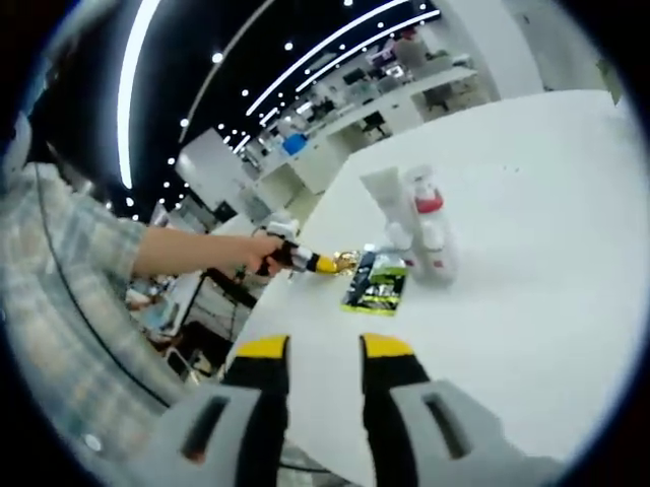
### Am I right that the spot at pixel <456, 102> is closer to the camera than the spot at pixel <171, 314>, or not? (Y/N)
N.

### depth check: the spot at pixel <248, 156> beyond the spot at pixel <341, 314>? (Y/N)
Y.

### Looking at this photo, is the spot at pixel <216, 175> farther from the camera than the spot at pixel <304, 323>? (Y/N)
Y.

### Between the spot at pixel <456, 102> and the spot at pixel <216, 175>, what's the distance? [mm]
4576

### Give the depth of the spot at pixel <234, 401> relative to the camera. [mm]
51

